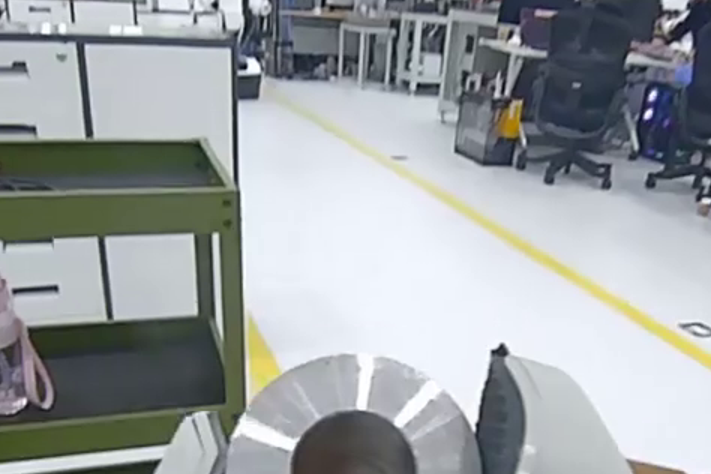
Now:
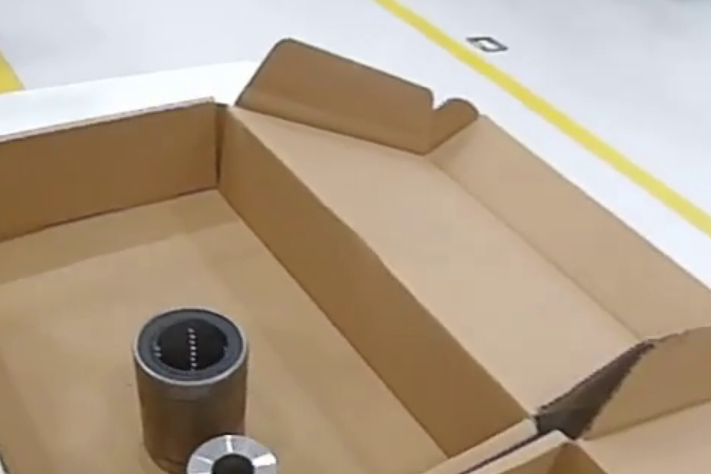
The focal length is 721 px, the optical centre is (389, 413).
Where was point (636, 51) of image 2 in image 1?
out of view
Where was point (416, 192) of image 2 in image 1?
out of view
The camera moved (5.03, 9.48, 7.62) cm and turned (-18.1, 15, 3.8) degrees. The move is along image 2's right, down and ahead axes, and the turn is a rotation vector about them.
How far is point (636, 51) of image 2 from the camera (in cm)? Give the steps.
Same point in image 1: out of view, so can't triangulate
Depth by eye ≈ 251.7 cm
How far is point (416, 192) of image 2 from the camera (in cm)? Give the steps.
Same point in image 1: out of view, so can't triangulate
Depth by eye ≈ 51.4 cm
